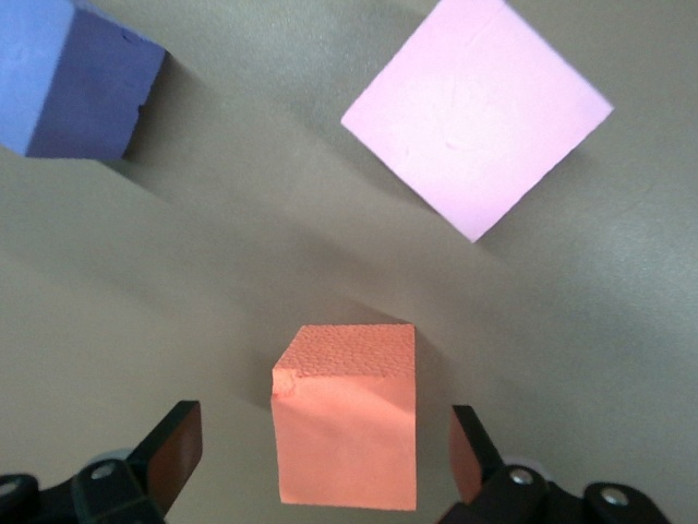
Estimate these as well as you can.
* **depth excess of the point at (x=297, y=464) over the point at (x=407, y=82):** 0.04 m
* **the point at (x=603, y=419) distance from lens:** 0.22 m
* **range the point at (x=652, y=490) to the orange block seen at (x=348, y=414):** 0.18 m
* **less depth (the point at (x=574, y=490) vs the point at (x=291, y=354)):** The point at (x=291, y=354)
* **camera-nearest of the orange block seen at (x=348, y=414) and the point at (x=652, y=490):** The orange block seen at (x=348, y=414)
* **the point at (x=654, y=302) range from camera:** 0.20 m
